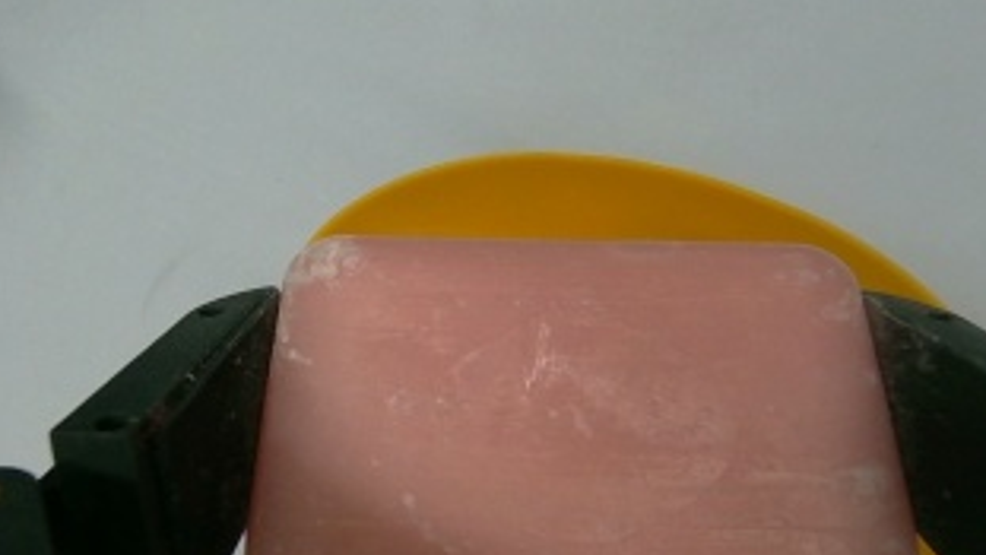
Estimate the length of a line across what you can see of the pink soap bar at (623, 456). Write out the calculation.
Physical span ≈ 7.2 cm
Opposite edges: (262, 454), (896, 458)
Span in the image = √((896 − 262)² + (458 − 454)²) = 634 px
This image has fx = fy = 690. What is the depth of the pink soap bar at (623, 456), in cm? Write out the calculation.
Distance from the camera = focal length × physical span ÷ span in the image = 690 × 7.2 ÷ 634 = 7.8 cm
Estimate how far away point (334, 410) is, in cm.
7.8
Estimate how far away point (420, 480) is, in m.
0.075
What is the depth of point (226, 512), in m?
0.076
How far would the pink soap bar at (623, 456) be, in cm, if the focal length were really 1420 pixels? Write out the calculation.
Distance from the camera = focal length × physical span ÷ span in the image = 1420 × 7.2 ÷ 634 = 16.1 cm
